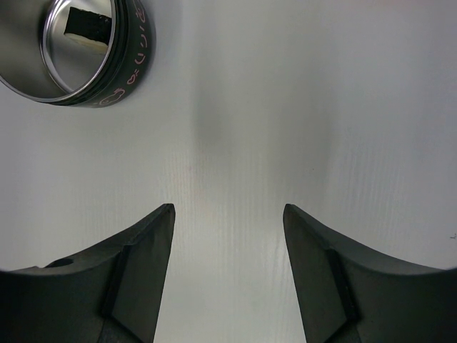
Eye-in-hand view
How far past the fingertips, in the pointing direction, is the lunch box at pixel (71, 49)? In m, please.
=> 0.181 meters
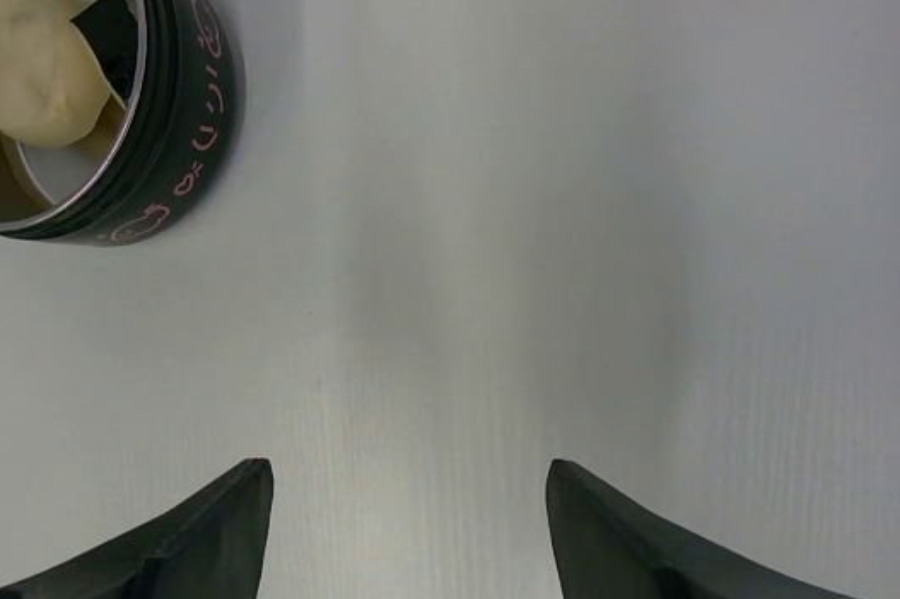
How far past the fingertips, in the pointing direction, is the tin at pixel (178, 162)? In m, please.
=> 0.139 meters
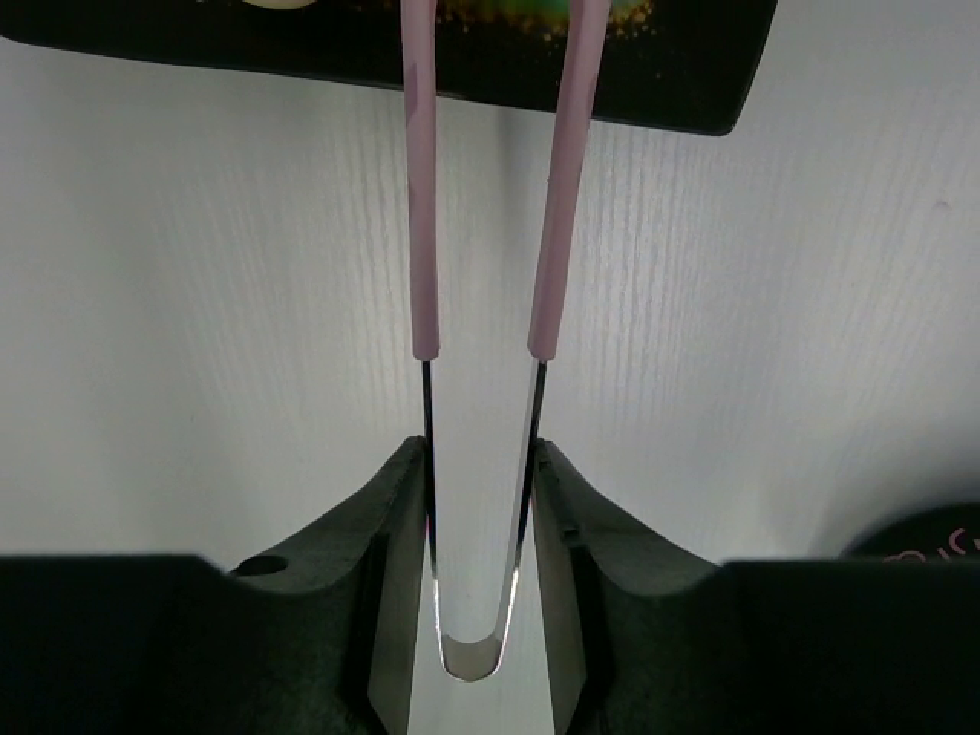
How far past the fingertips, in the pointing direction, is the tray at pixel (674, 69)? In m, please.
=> 0.082 meters
